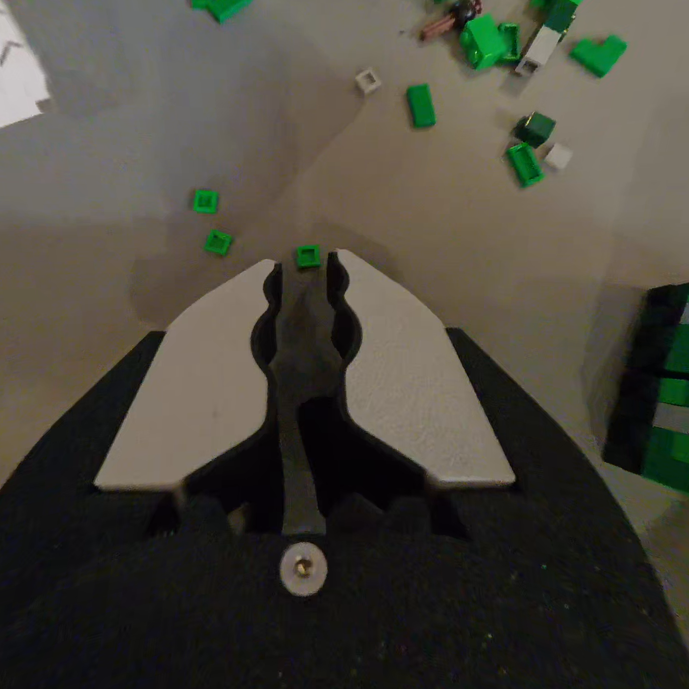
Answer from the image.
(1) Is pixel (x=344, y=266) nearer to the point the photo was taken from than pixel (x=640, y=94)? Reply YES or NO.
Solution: YES.
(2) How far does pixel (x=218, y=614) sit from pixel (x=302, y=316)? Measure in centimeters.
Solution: As the crow flies, pixel (x=302, y=316) to pixel (x=218, y=614) is 10.6 centimeters.
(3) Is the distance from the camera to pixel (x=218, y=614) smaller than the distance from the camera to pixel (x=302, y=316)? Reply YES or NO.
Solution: YES.
